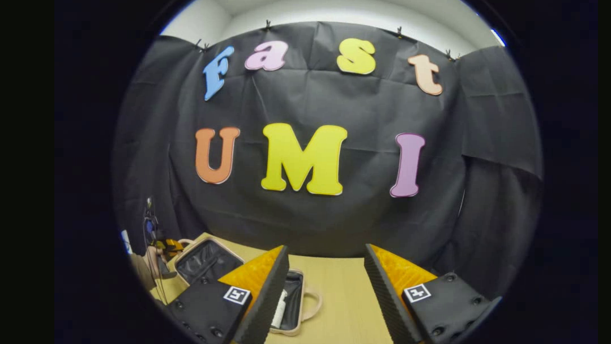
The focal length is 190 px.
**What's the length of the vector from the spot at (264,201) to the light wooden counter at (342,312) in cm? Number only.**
62.9

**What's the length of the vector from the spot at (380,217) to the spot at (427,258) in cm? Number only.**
46.4

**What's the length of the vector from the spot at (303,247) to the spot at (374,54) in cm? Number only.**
115.0

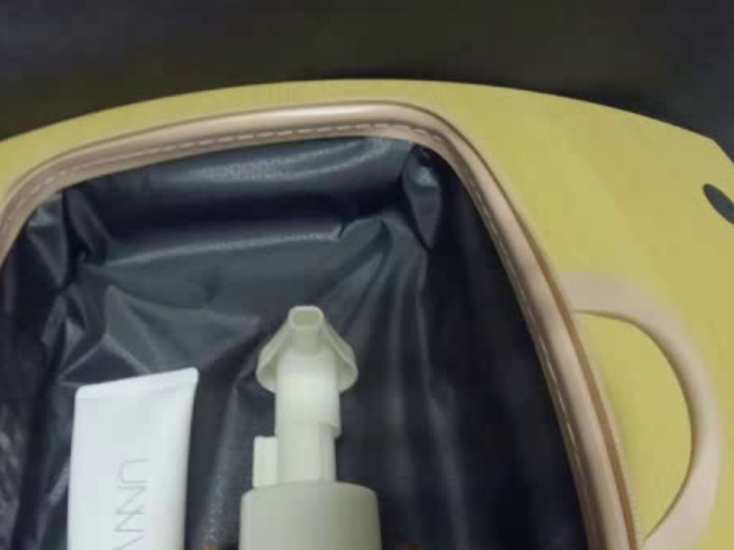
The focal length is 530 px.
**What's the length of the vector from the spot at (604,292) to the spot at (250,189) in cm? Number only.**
22.1

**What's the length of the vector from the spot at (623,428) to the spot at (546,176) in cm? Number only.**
22.4

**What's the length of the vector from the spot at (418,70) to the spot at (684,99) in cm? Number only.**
37.2

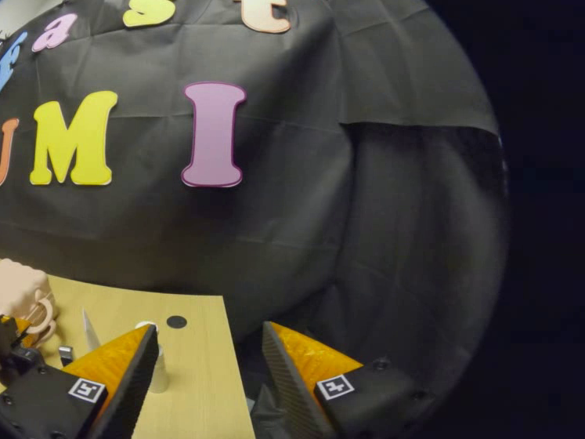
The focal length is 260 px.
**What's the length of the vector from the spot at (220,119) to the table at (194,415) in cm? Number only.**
82.5

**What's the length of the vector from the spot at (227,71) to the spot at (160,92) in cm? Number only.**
21.1

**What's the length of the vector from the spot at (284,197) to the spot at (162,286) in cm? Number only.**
50.4

